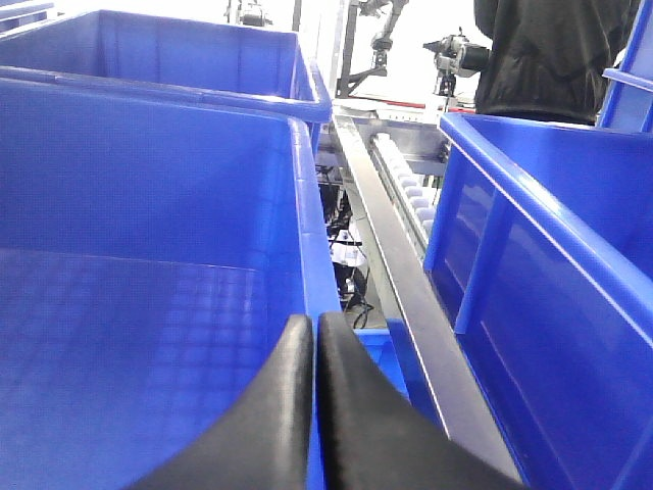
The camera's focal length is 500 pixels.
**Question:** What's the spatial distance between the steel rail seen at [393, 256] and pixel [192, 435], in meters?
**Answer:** 0.292 meters.

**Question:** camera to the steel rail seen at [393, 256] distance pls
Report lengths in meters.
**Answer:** 0.539 meters.

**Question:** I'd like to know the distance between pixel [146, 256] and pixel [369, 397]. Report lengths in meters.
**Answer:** 0.436 meters.

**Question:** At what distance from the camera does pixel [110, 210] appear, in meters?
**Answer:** 0.459 meters.

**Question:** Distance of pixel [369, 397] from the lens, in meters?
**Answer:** 0.080 meters.

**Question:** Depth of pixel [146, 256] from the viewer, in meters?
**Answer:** 0.482 meters.

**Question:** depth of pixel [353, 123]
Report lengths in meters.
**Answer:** 0.976 meters.

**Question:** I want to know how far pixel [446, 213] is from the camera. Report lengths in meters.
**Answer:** 0.491 meters.

